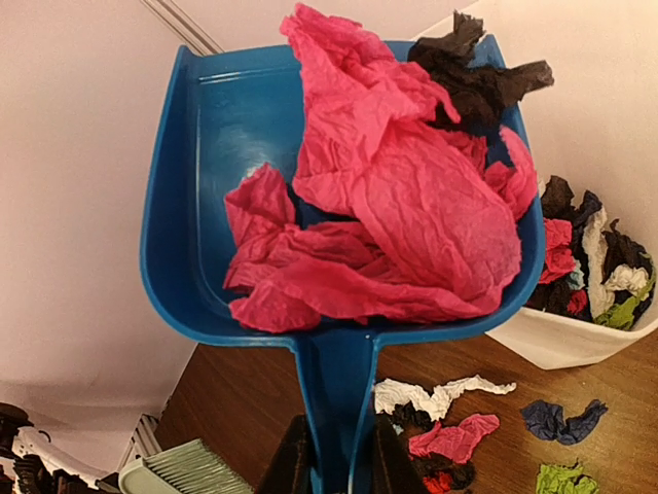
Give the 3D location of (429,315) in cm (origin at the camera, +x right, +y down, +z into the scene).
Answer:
(2.2, 1.7, 7.9)

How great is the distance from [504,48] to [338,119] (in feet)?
0.645

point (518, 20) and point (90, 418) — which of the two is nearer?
point (518, 20)

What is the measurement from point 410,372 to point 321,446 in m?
0.347

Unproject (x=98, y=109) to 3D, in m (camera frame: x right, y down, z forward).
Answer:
(-0.400, -0.229, 0.467)

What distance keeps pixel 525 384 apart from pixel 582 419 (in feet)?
0.246

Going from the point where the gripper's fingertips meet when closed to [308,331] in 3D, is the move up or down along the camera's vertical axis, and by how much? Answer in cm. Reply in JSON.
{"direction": "up", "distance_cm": 3.4}

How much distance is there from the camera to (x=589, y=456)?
0.232m

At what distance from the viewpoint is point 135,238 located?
1.861ft

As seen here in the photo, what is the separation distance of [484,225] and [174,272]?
89 mm

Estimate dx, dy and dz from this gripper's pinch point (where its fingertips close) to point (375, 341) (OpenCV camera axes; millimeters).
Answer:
(8, -32, -14)

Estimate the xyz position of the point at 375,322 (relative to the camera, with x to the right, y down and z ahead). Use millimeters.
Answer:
(10, 19, 84)

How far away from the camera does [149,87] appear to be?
524 mm

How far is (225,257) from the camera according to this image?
0.109m

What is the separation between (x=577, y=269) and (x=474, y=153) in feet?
0.772

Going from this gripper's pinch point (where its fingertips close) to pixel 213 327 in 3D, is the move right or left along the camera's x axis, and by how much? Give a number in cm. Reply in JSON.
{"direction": "left", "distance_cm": 3.4}

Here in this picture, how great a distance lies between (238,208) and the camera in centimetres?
10.4

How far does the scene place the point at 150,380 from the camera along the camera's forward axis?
632 mm

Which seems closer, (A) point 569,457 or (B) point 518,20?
(B) point 518,20

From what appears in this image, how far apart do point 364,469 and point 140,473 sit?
0.291 meters

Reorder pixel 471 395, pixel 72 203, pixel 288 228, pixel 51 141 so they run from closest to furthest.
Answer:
pixel 288 228
pixel 471 395
pixel 51 141
pixel 72 203

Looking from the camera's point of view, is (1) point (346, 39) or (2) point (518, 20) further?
(2) point (518, 20)

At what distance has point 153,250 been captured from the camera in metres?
0.093

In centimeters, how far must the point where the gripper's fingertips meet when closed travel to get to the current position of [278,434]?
42.3

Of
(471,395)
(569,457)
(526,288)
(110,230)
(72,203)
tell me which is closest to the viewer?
(526,288)

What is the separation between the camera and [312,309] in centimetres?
8.3

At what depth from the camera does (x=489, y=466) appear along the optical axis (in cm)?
28.5
